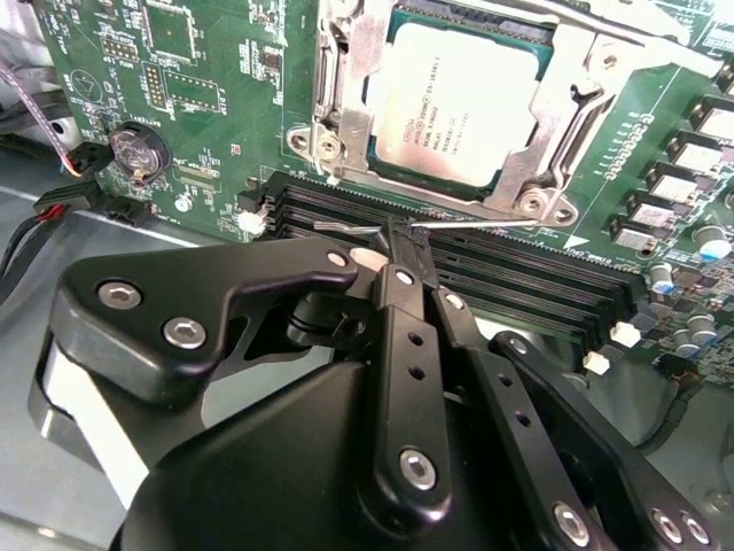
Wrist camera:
What's the range from the camera to the coin battery near x=138, y=150? The distance between the camera and the coin battery near x=138, y=150 comes out to 17.6 cm.
What's the range from the camera to the silvery cpu cover near x=563, y=106? The distance between the camera and the silvery cpu cover near x=563, y=106 comes out to 12.2 cm.
What's the range from the camera to the spot at pixel x=432, y=315? The distance between the camera and the spot at pixel x=432, y=315 comes out to 12.3 cm.
What's the range from the camera to the spot at pixel x=294, y=303? The distance between the camera and the spot at pixel x=294, y=303 comes out to 10.9 cm.
What's the range from the camera to the spot at pixel x=645, y=479? The distance between the camera and the spot at pixel x=645, y=479 comes out to 8.5 cm.
What's the range from the camera to the spot at pixel x=544, y=96? The distance between the camera and the spot at pixel x=544, y=96 comes out to 12.1 cm.
What's the camera's distance to the spot at pixel x=645, y=312? The camera is separated from the spot at pixel x=645, y=312 by 14.9 cm.
